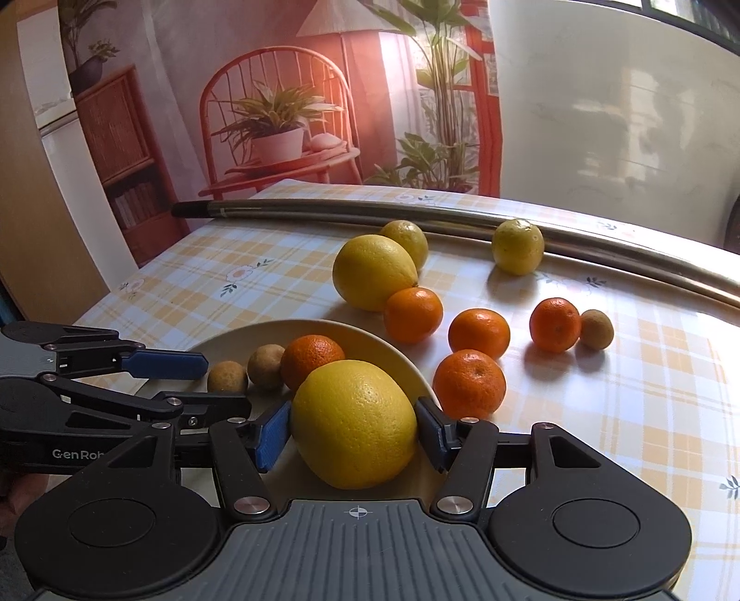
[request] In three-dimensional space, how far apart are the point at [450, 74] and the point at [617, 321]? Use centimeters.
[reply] 94.6 cm.
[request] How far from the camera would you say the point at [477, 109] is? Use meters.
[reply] 0.879 m.
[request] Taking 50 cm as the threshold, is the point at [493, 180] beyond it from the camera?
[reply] Yes.
